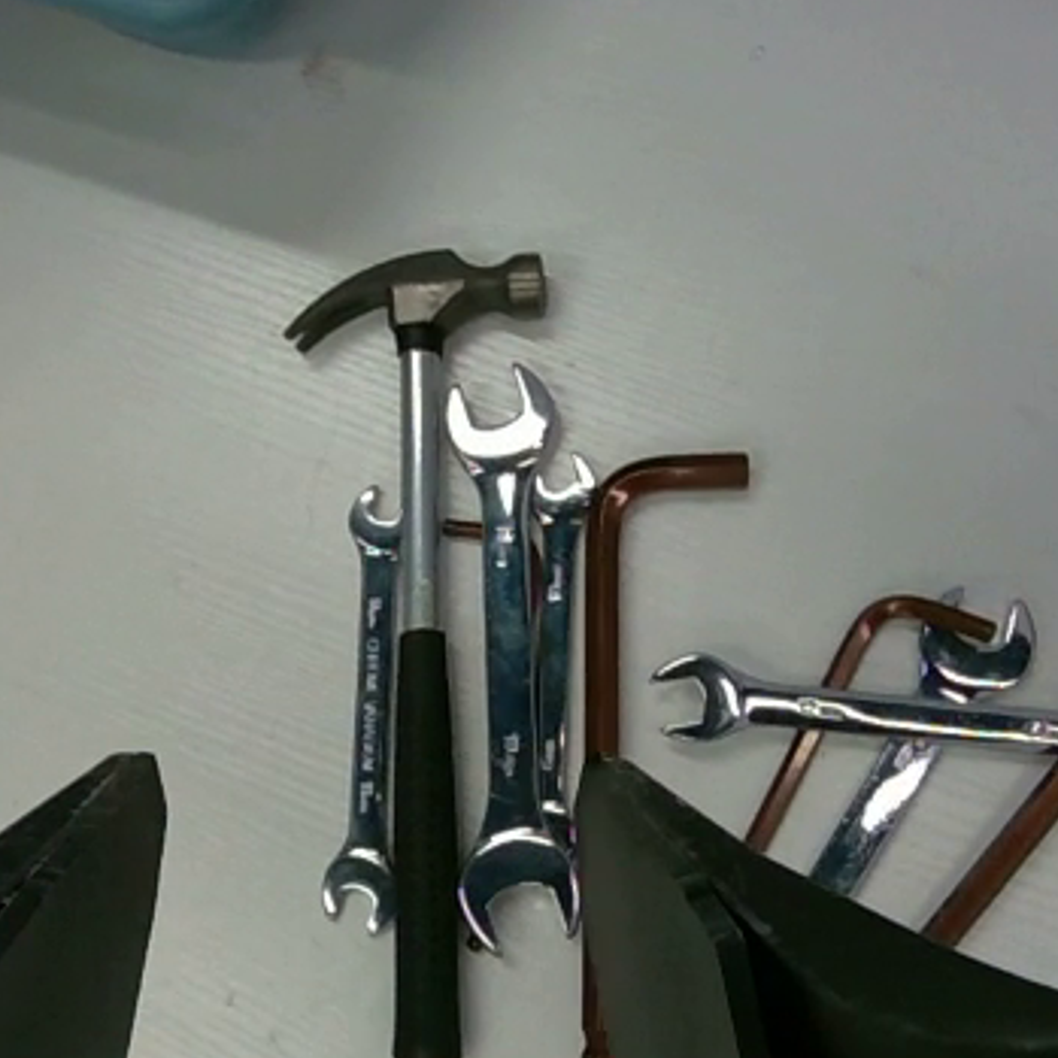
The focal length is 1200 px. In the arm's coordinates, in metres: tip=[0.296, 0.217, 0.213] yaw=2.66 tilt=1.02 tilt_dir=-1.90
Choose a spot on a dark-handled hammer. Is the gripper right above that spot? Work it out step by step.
Dark-handled hammer: at (428, 801)
Spot straight below the gripper: (555, 780)
Error right in the image ≈ -0.036 m
Error up in the image ≈ -0.005 m
Image right, in the arm's axes = (cos(yaw), sin(yaw)) = (cos(2.66), sin(2.66)) = (-0.886, 0.463)
Image up, in the arm's axes = (-sin(yaw), cos(yaw)) = (-0.463, -0.886)
Move = error right * image right + error up * image up = -0.036 * (-0.886, 0.463) + (-0.005) * (-0.463, -0.886) = (0.034, -0.012) m
Target = tip + move = (0.296, 0.217) + (0.034, -0.012) = (0.330, 0.205) m
Distance to move = sqrt(0.034^2 + (-0.012)^2) = 0.036 m
Lined up (within 0.02 m)? 0.036 >= 0.02, so no
